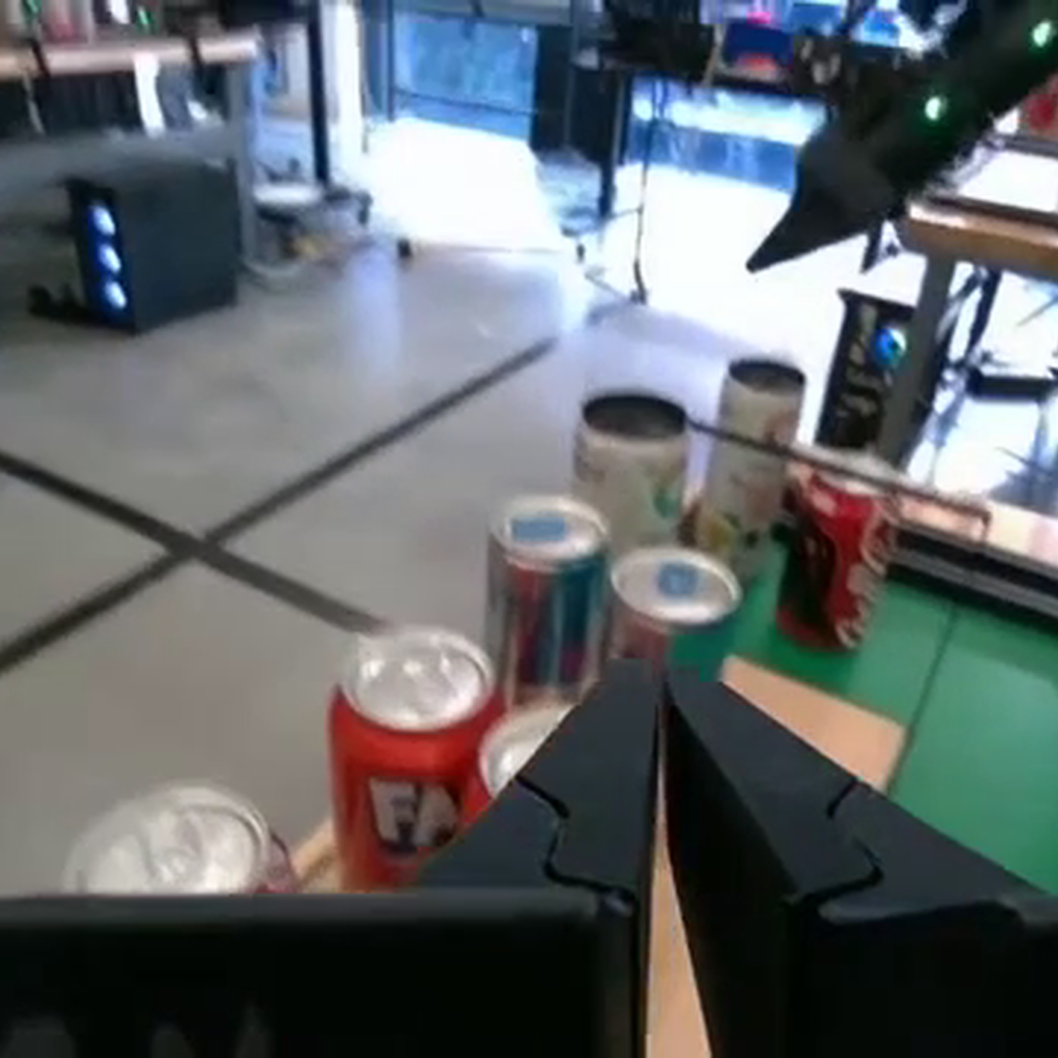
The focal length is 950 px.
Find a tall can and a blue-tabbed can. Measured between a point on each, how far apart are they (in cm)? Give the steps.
Tall can: pixel (418, 700), depth ≈ 33.2 cm
Blue-tabbed can: pixel (671, 583), depth ≈ 38.7 cm
Difference in the image plane ≈ 10.2 cm
Depth difference = 38.7 − 33.2 = 5.5 cm
Straight-line distance = √(difference in the image plane² + depth difference²) = √(10.2² + 5.5²) = 11.6 cm
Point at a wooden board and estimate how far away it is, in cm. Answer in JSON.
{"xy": [847, 733], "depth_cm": 51.9}
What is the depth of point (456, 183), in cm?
444.6
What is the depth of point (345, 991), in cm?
3.6
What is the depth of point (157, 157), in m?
2.99
